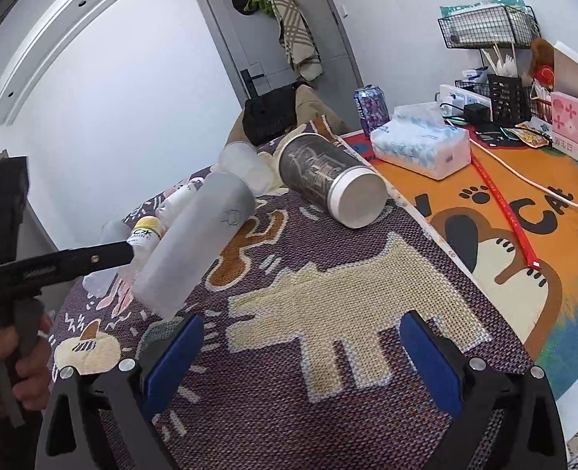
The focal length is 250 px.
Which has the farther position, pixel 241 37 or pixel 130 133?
pixel 130 133

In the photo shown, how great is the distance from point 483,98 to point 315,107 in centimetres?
59.4

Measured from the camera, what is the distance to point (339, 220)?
0.238 m

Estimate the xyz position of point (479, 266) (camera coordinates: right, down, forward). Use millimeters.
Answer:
(160, 26, 163)

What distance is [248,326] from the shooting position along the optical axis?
20.0cm

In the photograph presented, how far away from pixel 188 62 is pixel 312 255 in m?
1.833

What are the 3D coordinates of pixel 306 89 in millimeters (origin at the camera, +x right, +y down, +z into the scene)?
(63, -585, 872)

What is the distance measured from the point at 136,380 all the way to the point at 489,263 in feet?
0.804

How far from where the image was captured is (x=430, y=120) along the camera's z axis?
26.5cm

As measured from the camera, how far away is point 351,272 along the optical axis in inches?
7.99

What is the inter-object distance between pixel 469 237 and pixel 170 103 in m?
1.937

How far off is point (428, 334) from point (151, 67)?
6.799 ft

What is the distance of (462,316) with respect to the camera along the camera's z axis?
0.418 feet

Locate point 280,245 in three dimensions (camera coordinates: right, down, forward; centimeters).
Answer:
(-1.0, 1.2, 28.0)

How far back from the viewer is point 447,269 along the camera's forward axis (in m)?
0.159

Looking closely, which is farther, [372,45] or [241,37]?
[241,37]

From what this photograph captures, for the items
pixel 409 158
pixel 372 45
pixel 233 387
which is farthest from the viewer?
pixel 372 45

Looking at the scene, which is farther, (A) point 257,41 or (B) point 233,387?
(A) point 257,41

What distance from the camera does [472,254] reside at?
0.174 meters

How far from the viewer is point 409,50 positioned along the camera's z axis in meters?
0.801

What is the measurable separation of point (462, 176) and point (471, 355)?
0.258m

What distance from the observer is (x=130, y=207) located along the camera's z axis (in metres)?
1.862

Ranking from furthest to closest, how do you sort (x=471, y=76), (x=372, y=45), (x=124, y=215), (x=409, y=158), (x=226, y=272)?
(x=124, y=215) → (x=372, y=45) → (x=471, y=76) → (x=409, y=158) → (x=226, y=272)
